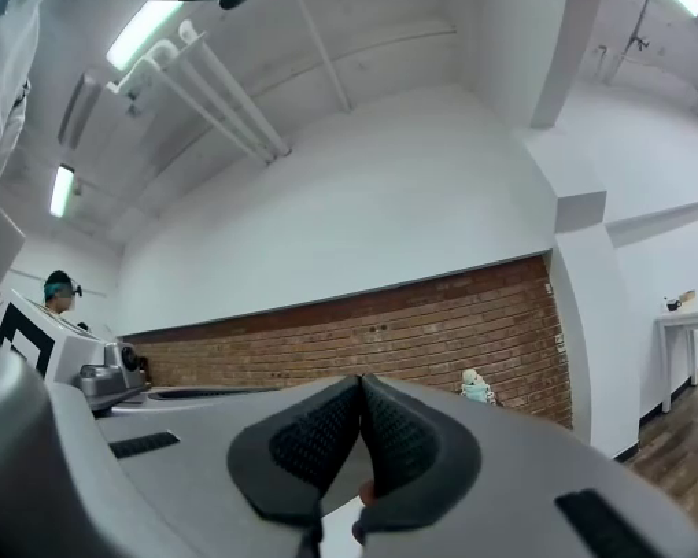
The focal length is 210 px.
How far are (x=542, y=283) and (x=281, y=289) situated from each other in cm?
175.1

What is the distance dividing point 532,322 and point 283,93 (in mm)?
2638

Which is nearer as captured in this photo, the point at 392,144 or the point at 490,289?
the point at 490,289

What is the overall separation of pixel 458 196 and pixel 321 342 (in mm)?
1333

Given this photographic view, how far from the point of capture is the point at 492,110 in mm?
1138

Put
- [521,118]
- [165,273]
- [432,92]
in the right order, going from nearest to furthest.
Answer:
[521,118]
[432,92]
[165,273]

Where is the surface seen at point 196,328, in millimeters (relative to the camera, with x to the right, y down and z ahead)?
(-1567, 517, 1855)

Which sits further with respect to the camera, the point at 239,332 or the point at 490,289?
the point at 239,332

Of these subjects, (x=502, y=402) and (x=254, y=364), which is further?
(x=254, y=364)

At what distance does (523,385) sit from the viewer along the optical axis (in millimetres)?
942

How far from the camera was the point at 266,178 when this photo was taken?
176.3 cm

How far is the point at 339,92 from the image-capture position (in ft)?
4.743

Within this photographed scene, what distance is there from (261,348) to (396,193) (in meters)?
1.543

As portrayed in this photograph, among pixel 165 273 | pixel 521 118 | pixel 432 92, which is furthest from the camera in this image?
pixel 165 273

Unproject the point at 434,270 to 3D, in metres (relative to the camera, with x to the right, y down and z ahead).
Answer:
(0.487, -0.045, 1.130)

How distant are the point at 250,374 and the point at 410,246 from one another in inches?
62.07

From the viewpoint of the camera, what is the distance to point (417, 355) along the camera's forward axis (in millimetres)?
1197

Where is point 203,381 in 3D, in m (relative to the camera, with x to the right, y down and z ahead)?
(-1.431, 1.017, 1.704)

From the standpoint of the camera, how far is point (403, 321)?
126.6cm

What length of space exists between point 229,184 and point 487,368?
9.150 feet

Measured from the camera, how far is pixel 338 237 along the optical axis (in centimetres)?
137.2

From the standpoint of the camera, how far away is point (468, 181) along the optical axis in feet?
3.797

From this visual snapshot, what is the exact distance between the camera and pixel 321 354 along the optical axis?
1.391 meters
